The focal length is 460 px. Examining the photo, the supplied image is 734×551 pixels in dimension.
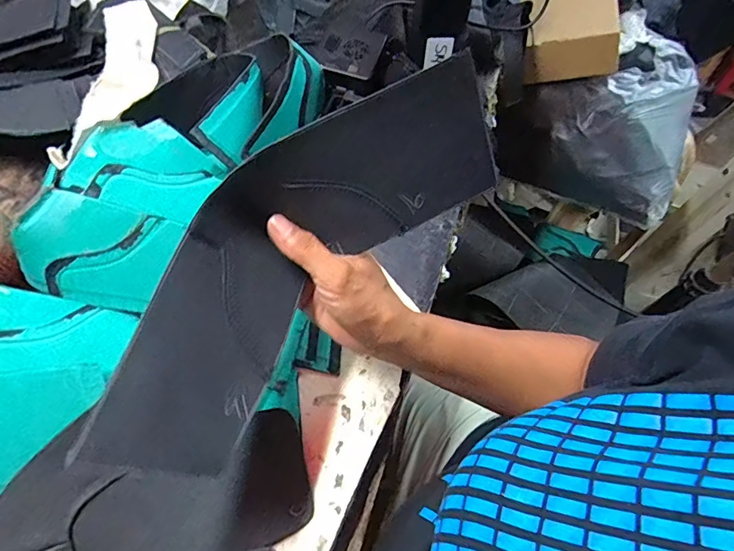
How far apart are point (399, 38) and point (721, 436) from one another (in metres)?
0.533

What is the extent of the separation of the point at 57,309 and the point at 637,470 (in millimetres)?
391

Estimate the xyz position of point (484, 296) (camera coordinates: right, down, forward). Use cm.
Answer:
(21.0, 3.7, 82.6)

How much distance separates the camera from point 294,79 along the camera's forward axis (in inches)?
18.41

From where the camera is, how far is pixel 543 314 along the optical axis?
2.782 ft

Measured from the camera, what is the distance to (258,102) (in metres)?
0.472

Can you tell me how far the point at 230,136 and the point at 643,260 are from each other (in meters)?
1.138

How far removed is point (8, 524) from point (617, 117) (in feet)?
3.103

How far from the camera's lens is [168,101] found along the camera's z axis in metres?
0.469

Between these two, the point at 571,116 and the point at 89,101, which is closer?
the point at 89,101

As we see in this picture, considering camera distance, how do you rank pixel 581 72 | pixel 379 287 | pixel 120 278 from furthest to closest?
1. pixel 581 72
2. pixel 120 278
3. pixel 379 287

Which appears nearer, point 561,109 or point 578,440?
point 578,440

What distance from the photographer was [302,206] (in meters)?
0.300

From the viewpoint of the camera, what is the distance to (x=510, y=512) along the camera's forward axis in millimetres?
224

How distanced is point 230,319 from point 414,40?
41.2 cm

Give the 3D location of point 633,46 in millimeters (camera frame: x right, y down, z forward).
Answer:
(502, -431, 874)

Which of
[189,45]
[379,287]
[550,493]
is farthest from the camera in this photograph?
[189,45]

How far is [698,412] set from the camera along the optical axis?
20.2 cm

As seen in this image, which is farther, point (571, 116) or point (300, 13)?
point (571, 116)

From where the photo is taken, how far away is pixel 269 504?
0.338m

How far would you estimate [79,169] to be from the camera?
372 millimetres

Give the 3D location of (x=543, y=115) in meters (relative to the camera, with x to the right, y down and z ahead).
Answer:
(0.316, -0.287, 0.833)

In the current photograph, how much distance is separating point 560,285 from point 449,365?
0.608 meters
